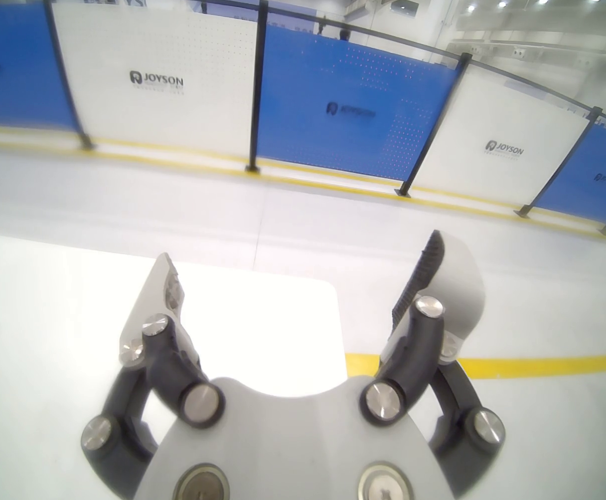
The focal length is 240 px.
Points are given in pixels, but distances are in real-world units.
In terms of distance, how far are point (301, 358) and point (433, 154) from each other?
7.452 ft

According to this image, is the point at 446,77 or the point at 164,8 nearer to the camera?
the point at 164,8

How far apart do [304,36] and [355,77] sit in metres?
0.44

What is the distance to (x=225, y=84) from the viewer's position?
1.65 metres

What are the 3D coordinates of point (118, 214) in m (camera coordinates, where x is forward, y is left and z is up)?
(1.410, 1.122, 0.215)

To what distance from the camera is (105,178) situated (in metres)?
1.63

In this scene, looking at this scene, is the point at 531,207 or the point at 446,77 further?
the point at 531,207

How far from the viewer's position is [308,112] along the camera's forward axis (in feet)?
5.89

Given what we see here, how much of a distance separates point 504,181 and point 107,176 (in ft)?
11.24

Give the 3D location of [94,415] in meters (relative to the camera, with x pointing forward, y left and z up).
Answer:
(0.278, 0.254, -0.203)

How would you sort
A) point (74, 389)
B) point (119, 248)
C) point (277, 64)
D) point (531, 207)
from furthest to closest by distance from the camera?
1. point (531, 207)
2. point (277, 64)
3. point (119, 248)
4. point (74, 389)

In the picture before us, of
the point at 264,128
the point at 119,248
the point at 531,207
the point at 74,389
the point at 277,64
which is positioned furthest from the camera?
the point at 531,207

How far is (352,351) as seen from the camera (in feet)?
3.51

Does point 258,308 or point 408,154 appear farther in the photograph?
point 408,154

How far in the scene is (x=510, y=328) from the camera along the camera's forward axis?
4.239ft

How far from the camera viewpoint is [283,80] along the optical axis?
1645 millimetres

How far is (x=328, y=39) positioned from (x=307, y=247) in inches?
54.98

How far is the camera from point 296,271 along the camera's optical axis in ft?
4.36

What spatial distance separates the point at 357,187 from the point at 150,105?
178.3 centimetres

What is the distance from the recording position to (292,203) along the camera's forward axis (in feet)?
5.80

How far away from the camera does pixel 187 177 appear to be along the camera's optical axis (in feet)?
5.85

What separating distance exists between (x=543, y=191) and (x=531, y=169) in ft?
1.26

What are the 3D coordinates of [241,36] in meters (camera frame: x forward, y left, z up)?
(1.458, 0.404, 1.405)
